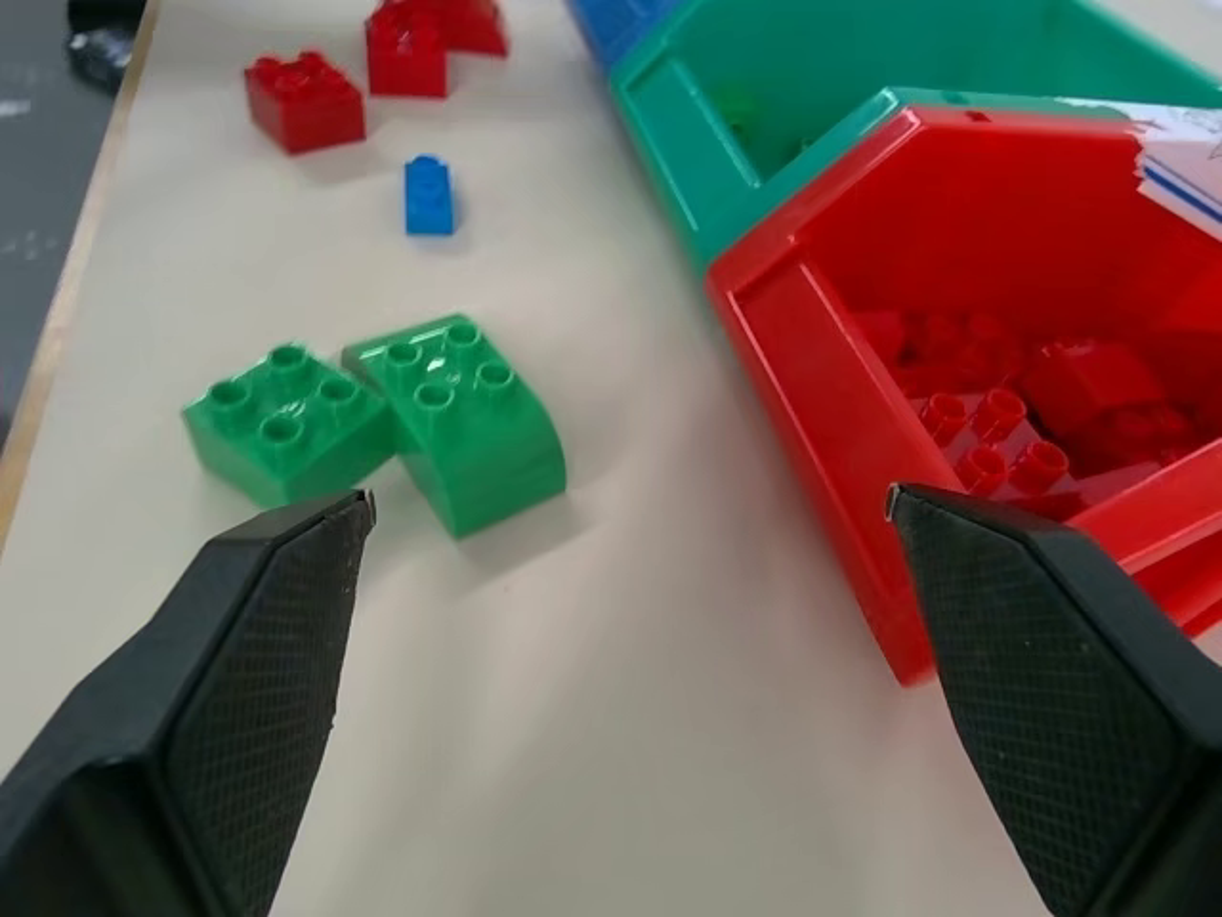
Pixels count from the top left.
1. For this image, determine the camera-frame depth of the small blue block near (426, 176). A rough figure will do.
Close to 26 centimetres.
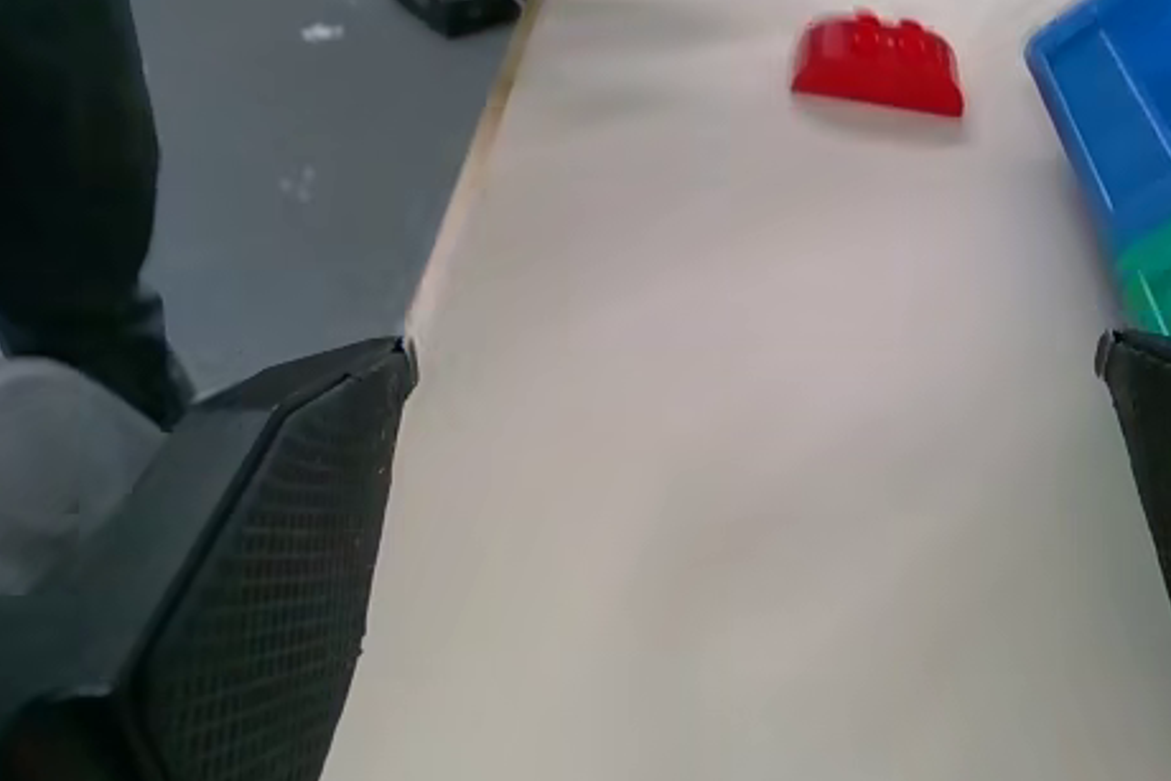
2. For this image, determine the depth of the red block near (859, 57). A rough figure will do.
Close to 34 centimetres.
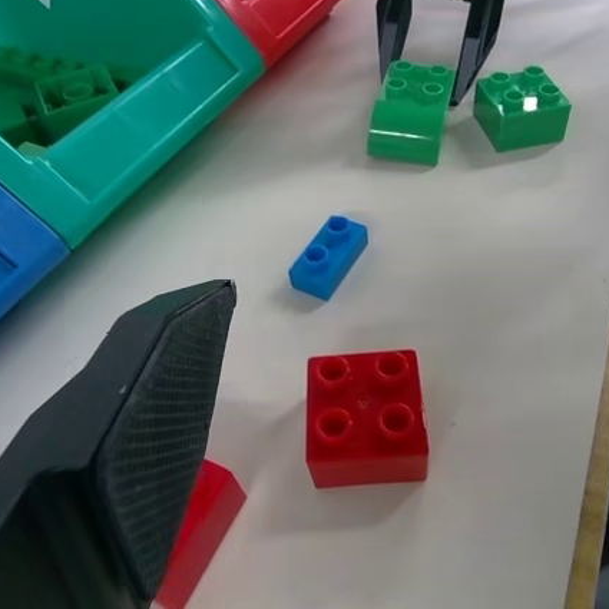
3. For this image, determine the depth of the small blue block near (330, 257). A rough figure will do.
Close to 20 centimetres.
